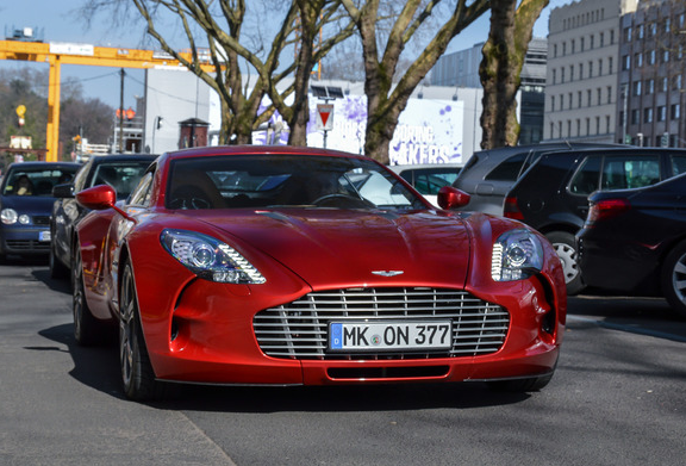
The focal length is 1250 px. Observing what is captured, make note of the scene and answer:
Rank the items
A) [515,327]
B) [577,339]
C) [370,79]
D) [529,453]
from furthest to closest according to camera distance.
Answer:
1. [370,79]
2. [577,339]
3. [515,327]
4. [529,453]

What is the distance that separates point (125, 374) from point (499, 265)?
1877 mm

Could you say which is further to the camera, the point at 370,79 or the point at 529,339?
the point at 370,79

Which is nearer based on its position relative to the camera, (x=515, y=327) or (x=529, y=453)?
(x=529, y=453)

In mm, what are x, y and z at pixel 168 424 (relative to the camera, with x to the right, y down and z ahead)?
(-746, 820, 5349)

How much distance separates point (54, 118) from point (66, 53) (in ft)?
26.7

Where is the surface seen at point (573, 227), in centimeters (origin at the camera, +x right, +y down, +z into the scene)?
(235, -6, 1274)

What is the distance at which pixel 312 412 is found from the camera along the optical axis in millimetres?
5624

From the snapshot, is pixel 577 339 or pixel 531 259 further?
pixel 577 339

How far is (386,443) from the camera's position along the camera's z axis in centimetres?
491

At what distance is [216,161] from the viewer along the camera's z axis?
7052 mm

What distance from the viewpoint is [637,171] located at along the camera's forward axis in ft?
41.9

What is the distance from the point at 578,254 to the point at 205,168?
15.9 feet

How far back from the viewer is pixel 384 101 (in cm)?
2538

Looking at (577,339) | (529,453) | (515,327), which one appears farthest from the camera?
(577,339)

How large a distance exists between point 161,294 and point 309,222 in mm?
838

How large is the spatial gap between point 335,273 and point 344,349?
330 mm

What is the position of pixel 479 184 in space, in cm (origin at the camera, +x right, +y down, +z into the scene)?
(161, -58, 1477)

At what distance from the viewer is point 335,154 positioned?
734 cm

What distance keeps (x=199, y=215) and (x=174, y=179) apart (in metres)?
0.73

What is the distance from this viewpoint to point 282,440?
499cm

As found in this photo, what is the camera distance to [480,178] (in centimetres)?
1484

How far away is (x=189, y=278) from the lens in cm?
546
